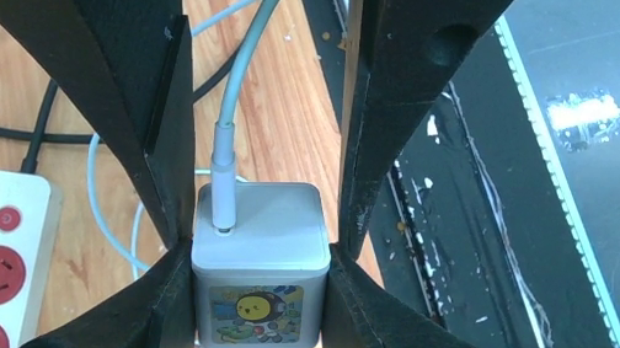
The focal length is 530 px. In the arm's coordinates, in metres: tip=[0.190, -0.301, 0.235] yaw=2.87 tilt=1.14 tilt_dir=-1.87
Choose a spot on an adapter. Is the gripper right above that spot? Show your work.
Adapter: at (261, 263)
Going straight down, the gripper lands at: (262, 248)
Error right in the image: about -0.001 m
Error up in the image: about -0.008 m
Image right, in the arm's axes = (cos(yaw), sin(yaw)) = (cos(2.87), sin(2.87)) = (-0.963, 0.268)
Image up, in the arm's axes = (-sin(yaw), cos(yaw)) = (-0.268, -0.963)
Move = error right * image right + error up * image up = -0.001 * (-0.963, 0.268) + (-0.008) * (-0.268, -0.963) = (0.003, 0.007) m
Goal = tip + move = (0.190, -0.301) + (0.003, 0.007) = (0.193, -0.294) m
Length of the move = sqrt(0.003^2 + 0.007^2) = 0.008 m
Lined up (within 0.02 m)? 0.008 < 0.02, so yes
